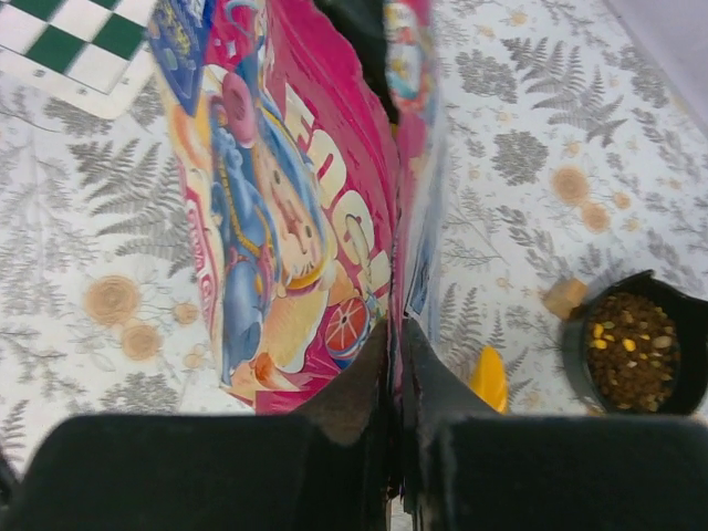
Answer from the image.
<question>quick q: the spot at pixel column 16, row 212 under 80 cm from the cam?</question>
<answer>Yes</answer>
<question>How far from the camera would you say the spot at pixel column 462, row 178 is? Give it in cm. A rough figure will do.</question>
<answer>I'd say 45 cm.</answer>
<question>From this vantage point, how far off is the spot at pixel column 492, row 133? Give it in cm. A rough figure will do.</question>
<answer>It's about 47 cm away.</answer>
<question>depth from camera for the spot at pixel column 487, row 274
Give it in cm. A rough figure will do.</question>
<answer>Maybe 43 cm.</answer>
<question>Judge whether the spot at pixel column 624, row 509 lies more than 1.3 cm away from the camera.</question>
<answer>Yes</answer>
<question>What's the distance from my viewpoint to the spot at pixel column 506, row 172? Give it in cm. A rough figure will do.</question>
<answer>It's roughly 46 cm from the lens.</answer>
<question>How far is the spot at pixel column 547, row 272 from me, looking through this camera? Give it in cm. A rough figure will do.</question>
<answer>It's roughly 44 cm from the lens.</answer>
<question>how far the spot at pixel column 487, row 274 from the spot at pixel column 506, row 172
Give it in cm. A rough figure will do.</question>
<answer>It comes to 11 cm.</answer>
